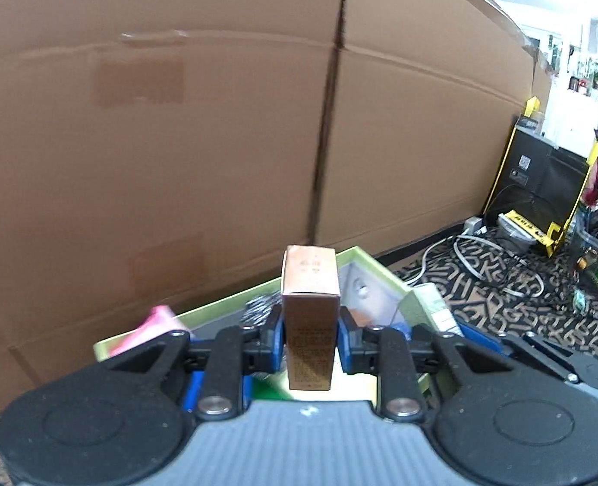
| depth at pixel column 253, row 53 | 214 millimeters |
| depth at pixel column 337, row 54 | 257 millimeters |
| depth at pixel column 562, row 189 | 502 millimeters |
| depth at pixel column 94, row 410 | 51 millimeters |
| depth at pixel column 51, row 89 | 139 millimeters |
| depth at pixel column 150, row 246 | 245 millimeters |
